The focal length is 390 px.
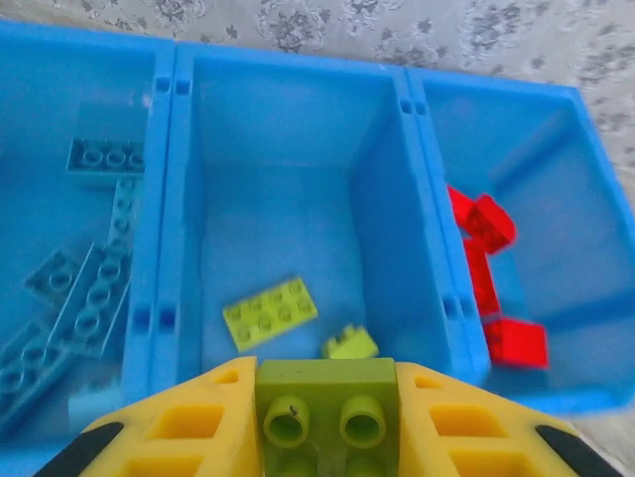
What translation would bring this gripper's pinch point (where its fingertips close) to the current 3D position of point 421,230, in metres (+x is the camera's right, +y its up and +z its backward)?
(0.056, 0.040, -0.135)

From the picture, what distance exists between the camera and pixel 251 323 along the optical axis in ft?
0.914

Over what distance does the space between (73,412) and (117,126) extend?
0.190 metres

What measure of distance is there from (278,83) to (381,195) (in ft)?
0.345

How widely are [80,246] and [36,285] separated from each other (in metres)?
0.042

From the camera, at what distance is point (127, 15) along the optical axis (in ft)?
1.244

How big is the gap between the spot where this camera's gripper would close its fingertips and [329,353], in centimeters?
17.5

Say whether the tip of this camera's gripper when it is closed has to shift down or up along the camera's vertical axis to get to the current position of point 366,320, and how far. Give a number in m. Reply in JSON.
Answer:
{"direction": "down", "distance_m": 0.029}

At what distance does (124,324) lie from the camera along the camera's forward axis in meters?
0.232

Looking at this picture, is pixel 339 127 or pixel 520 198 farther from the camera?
pixel 520 198

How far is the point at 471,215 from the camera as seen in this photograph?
0.347m

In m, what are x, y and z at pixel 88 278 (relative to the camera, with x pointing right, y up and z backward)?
(-0.144, -0.024, -0.237)

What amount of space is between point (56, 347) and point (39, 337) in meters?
0.029

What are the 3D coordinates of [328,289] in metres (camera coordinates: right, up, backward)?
(0.005, -0.040, -0.311)

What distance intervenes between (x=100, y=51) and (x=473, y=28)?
0.303 m

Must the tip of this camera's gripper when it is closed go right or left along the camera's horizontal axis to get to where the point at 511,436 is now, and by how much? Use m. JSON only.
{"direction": "right", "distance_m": 0.028}

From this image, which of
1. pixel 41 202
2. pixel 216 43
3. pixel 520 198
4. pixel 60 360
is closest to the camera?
pixel 60 360

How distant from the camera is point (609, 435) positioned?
319 mm

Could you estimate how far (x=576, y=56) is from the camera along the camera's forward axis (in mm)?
356

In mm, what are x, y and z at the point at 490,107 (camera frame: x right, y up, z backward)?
(131, 102, -300)

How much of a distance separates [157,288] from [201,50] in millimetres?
152

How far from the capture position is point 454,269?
0.710 ft

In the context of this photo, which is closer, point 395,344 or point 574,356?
point 395,344

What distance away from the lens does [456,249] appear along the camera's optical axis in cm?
22.2

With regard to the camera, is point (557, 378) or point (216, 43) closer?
point (557, 378)

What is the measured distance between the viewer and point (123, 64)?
0.769 feet

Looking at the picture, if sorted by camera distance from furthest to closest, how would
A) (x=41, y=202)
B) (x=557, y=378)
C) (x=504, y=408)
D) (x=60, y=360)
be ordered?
(x=557, y=378) > (x=41, y=202) > (x=60, y=360) > (x=504, y=408)
